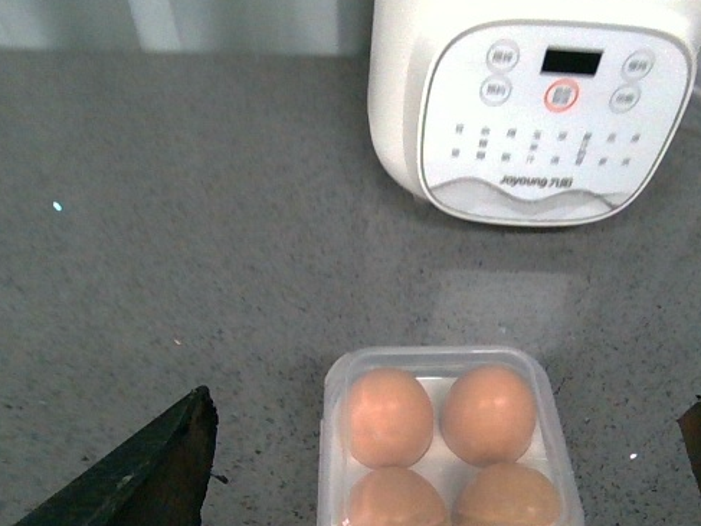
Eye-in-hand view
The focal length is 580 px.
How far forward, along the gripper's axis, is the egg @ [490, 408] from the tips of the jaws? No need to be exact.
=> 105mm
how far is the egg @ [490, 408] off the gripper centerline, left or right? No need to be exact.
=> 30mm to the right
